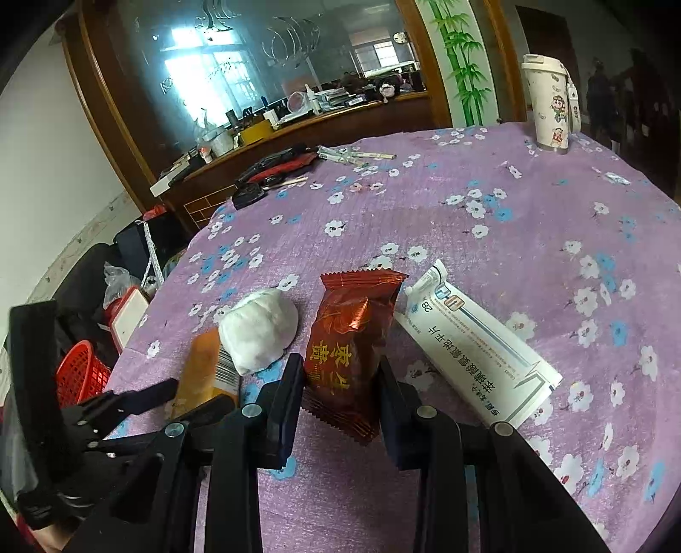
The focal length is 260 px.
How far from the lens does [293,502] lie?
116 millimetres

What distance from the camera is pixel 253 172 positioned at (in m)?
0.52

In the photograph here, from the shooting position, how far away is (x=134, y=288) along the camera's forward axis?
79.8cm

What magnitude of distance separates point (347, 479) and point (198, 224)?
49.13 inches

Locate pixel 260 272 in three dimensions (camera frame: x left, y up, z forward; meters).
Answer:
(0.087, 0.025, 0.292)

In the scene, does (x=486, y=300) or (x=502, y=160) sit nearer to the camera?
(x=486, y=300)

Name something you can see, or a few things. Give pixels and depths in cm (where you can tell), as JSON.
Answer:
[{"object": "cartoon cup", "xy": [549, 106]}, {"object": "red basket", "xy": [81, 374]}, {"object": "red snack wrapper", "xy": [351, 345], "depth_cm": 10.2}, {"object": "white medicine box", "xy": [477, 345], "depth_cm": 13.7}]

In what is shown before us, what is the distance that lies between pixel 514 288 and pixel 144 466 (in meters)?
0.23

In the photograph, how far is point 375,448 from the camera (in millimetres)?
128

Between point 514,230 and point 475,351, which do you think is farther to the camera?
point 514,230

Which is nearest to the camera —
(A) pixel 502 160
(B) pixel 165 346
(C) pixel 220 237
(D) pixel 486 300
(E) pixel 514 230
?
(D) pixel 486 300

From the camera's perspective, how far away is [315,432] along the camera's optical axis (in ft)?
0.48

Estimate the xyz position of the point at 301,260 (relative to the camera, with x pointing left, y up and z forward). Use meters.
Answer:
(0.037, 0.036, 0.279)

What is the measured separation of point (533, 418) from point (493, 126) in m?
0.61

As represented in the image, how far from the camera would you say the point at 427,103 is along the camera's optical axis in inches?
21.75

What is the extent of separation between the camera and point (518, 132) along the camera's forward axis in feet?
1.23

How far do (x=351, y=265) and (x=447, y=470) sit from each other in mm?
209

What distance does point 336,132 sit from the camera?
0.65 m
